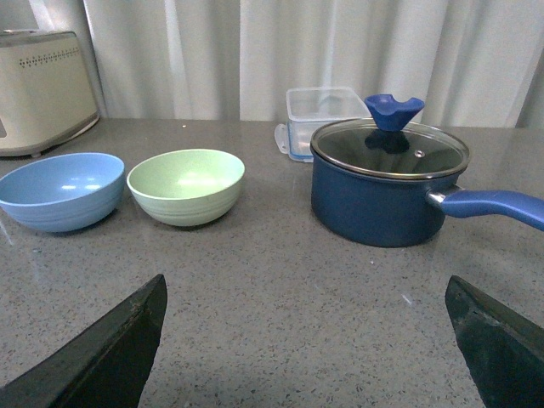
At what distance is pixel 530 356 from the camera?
0.07 meters

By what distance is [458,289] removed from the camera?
0.10m

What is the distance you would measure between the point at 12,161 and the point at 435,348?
666mm

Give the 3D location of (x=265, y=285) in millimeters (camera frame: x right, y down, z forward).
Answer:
(-6, 71, 312)

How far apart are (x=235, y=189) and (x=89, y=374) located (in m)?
0.31

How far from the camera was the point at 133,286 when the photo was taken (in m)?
0.31

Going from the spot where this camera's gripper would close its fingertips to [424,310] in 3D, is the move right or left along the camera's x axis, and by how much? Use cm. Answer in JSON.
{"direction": "right", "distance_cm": 12.1}

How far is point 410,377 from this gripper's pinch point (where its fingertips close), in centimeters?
18.7

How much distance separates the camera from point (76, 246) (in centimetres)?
36.3

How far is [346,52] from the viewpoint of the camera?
657 millimetres

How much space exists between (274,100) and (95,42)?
1.242 ft

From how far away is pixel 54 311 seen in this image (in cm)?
28.6

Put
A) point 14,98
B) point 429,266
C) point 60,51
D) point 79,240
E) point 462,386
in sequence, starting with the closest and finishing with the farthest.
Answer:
point 462,386, point 429,266, point 79,240, point 14,98, point 60,51

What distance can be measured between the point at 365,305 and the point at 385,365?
0.186 ft

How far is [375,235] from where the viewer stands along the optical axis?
35.1cm

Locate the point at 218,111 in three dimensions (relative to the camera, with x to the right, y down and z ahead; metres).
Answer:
(-0.120, -0.215, 0.756)

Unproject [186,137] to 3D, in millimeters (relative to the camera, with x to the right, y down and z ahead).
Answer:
(-168, -139, 663)

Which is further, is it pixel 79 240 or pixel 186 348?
pixel 79 240

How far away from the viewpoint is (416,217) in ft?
1.10

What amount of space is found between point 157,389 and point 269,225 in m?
0.21

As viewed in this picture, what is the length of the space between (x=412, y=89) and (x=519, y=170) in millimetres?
256

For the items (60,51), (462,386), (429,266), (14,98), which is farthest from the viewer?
(60,51)

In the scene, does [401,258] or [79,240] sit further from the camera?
[79,240]

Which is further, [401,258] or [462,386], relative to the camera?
[401,258]

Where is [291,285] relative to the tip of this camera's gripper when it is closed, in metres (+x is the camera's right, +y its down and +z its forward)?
(0.010, 0.049, 0.212)

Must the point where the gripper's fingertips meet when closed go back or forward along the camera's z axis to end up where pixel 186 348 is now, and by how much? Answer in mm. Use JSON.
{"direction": "forward", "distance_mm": 154}

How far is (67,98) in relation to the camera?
63.2 centimetres
